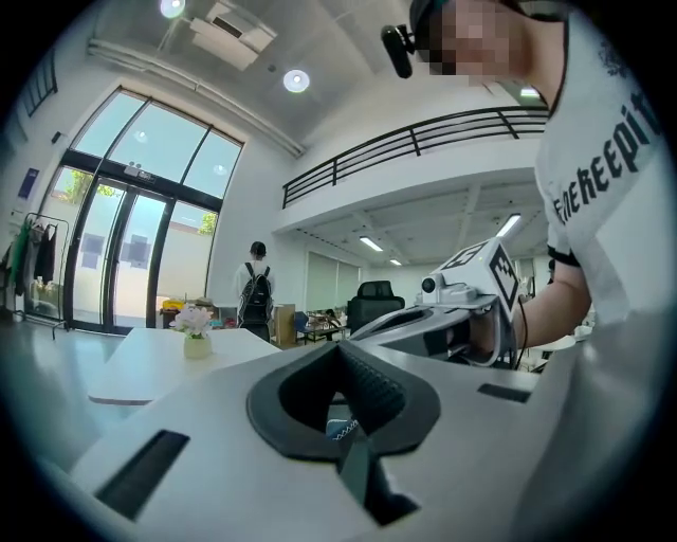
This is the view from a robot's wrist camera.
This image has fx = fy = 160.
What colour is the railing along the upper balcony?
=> The balcony railing is black.
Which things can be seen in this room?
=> In view are glass doors, a clothes rack, a table with a flower pot, an office chair, a balcony, ceiling lights, two people and a hand-held device with black-and-white markers.
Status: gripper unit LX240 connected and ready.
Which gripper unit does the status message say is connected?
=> The connected gripper unit is LX240.
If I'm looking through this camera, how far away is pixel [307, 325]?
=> 4.06 m
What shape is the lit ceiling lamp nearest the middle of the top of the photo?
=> Round
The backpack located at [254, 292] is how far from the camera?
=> 1.63 m
